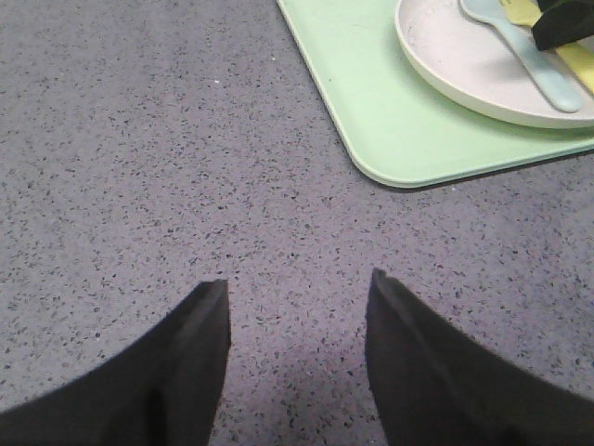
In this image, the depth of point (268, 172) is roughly 29.0 centimetres.
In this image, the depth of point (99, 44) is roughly 36.6 centimetres.
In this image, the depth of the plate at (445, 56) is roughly 36.2 centimetres.
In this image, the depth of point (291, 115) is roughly 32.3 centimetres.
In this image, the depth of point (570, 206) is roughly 28.2 centimetres.
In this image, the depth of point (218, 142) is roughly 30.5 centimetres.
